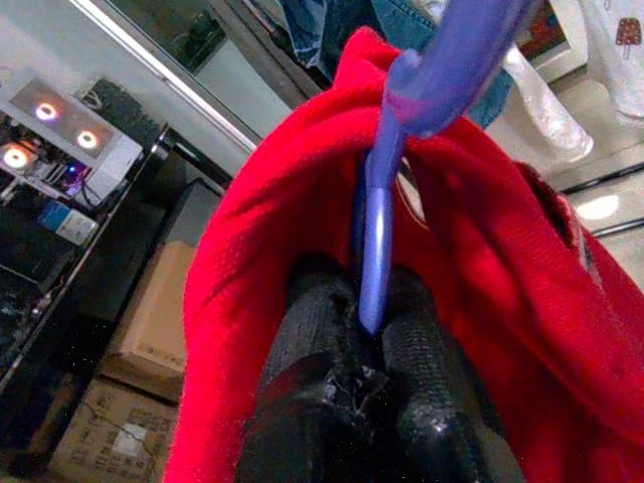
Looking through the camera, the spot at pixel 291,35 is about 0.691 m away.
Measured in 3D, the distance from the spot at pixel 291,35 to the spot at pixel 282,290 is 0.698 m.
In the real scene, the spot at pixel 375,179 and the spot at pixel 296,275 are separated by 0.030 m, point to point.
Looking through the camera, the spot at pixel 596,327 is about 0.080 m away.
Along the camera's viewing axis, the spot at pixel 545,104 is 0.648 m out.
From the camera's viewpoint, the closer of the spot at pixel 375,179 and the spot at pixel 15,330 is the spot at pixel 375,179.
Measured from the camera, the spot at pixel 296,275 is 0.090 m away.
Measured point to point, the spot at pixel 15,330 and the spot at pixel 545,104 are 1.319 m apart.
